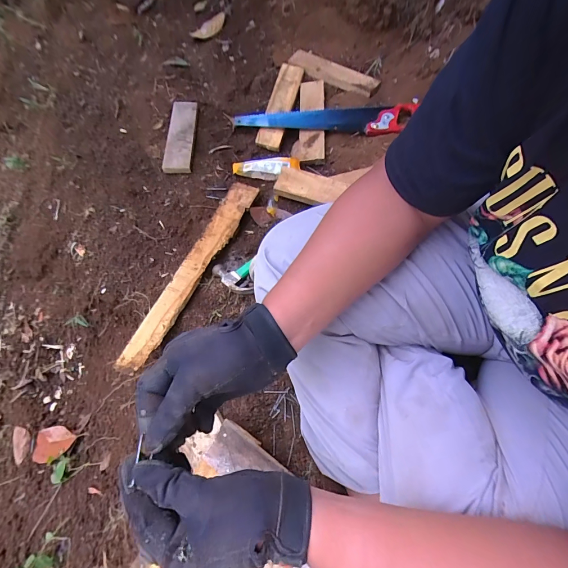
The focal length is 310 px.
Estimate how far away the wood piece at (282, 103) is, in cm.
81.2
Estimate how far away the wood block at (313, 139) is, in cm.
78.3
